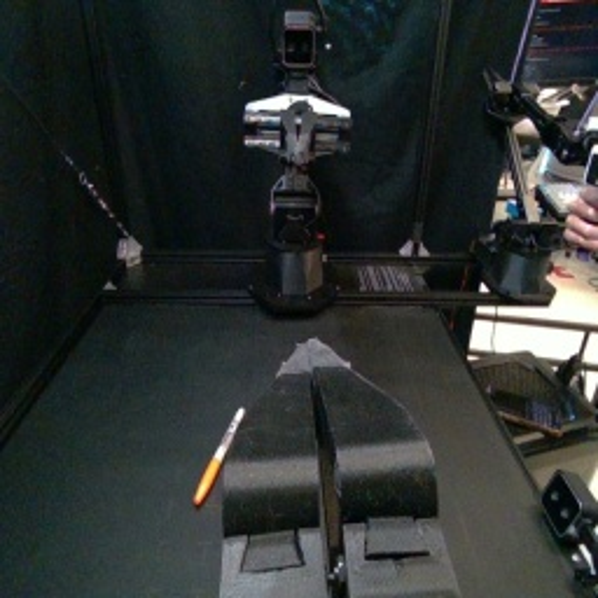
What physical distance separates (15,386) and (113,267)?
1.199ft

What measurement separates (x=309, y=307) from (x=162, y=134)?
1.695 ft

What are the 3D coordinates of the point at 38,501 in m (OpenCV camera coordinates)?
(-0.313, 0.178, 0.435)

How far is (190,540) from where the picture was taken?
40.6cm

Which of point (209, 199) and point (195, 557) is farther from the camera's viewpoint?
point (209, 199)

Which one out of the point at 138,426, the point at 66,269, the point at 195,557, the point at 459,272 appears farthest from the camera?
the point at 459,272

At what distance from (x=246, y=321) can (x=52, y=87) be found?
485 mm

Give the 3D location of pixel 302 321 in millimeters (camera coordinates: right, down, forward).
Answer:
(8, 26, 727)

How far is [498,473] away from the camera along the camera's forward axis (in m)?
0.474

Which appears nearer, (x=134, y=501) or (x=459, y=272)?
(x=134, y=501)

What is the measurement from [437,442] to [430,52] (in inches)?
26.46

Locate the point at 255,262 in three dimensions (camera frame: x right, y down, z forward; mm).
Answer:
(-108, -77, 926)

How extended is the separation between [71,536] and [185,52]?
0.776 metres

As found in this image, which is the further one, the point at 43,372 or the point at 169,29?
the point at 169,29

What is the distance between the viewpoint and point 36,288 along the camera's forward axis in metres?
0.620

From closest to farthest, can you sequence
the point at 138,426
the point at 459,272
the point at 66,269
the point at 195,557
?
1. the point at 195,557
2. the point at 138,426
3. the point at 66,269
4. the point at 459,272

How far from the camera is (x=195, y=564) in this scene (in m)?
0.390

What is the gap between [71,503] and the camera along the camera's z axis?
433 mm

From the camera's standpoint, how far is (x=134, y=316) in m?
0.719

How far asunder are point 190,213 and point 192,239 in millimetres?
54

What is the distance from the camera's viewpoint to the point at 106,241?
2.815 feet

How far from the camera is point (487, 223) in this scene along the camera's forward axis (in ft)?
3.107

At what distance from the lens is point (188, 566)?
38.7 cm
